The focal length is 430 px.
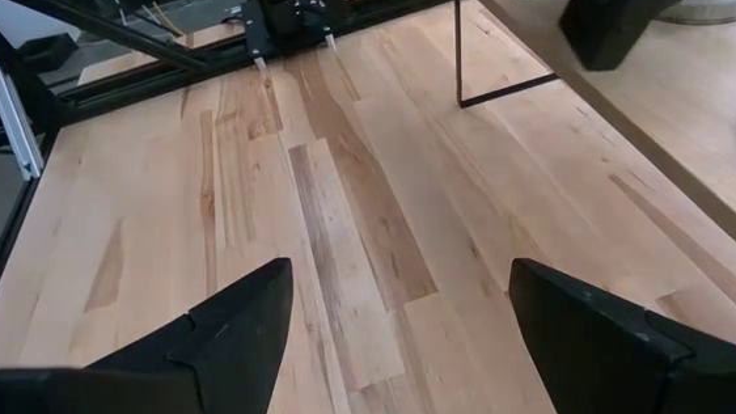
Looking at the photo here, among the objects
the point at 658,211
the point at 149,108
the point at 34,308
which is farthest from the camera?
the point at 149,108

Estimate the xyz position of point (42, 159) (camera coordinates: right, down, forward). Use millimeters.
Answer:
(-446, -66, 576)

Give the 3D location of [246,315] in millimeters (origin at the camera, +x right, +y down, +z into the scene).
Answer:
(-21, 19, 75)

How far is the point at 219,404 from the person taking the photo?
0.065 m

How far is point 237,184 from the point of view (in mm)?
466

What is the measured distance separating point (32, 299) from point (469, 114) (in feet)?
1.588

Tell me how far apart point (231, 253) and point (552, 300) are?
14.08 inches

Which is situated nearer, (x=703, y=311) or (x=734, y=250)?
(x=703, y=311)

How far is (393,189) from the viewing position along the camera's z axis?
16.41 inches

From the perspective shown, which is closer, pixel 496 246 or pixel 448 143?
pixel 496 246

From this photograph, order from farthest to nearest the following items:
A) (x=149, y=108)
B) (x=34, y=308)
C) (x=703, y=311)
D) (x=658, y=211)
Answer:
(x=149, y=108) > (x=34, y=308) > (x=658, y=211) > (x=703, y=311)

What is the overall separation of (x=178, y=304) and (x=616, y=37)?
0.373m

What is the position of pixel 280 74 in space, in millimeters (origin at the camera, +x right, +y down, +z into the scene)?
(-125, -191, 606)

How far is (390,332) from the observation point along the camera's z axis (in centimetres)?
32.1

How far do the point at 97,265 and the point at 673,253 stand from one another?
0.515 metres

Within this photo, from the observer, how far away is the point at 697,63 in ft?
0.749

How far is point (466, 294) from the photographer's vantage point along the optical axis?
0.329 m

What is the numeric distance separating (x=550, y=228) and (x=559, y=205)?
0.090 feet

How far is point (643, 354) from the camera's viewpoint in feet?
0.207

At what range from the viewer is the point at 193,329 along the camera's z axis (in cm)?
6.7

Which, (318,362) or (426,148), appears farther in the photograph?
(426,148)

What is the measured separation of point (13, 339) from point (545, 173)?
50.9cm

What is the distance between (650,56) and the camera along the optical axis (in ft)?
0.785
